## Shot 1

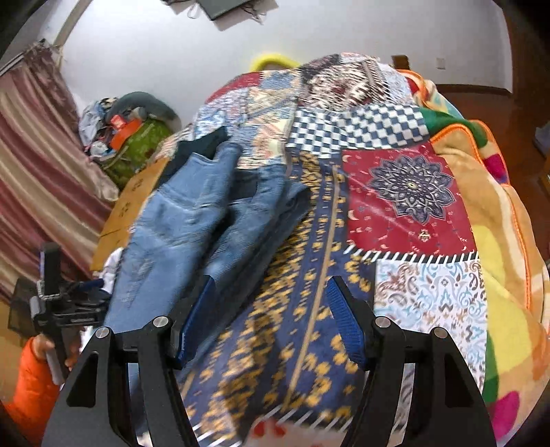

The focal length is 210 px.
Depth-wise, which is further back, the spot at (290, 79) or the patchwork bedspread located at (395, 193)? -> the spot at (290, 79)
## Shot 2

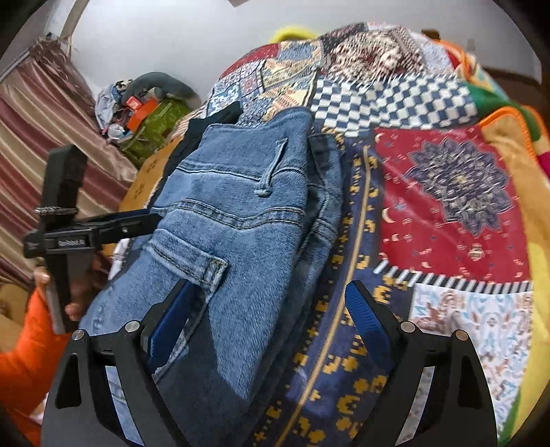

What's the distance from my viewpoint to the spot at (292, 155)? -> 137 millimeters
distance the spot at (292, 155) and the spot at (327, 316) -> 107 millimeters
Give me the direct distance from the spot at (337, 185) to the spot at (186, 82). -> 1764 millimeters
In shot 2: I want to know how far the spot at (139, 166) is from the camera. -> 1636 millimeters
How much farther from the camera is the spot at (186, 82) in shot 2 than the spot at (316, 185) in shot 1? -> 1035 millimeters
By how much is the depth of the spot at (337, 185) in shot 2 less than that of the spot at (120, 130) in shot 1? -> 995 millimeters
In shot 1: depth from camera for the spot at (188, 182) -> 209 millimeters
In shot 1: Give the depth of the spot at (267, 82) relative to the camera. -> 588 millimeters
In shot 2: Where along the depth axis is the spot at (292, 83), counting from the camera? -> 298 millimeters
